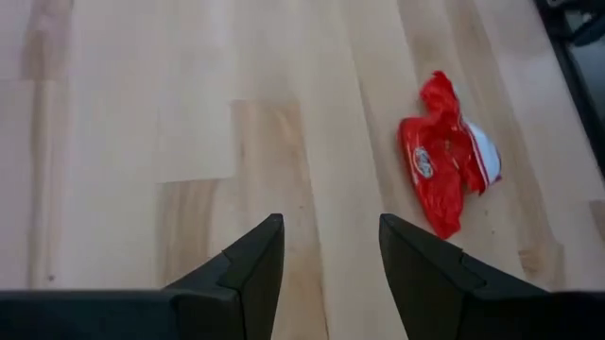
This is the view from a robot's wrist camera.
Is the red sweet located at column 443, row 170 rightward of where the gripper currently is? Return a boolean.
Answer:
True
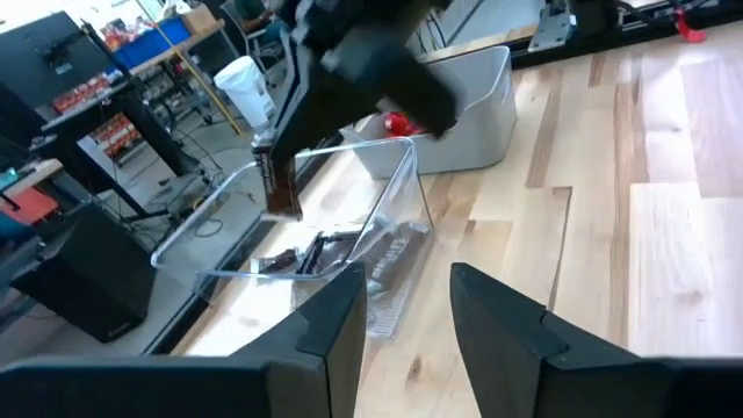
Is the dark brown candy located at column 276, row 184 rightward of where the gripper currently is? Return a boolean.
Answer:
False
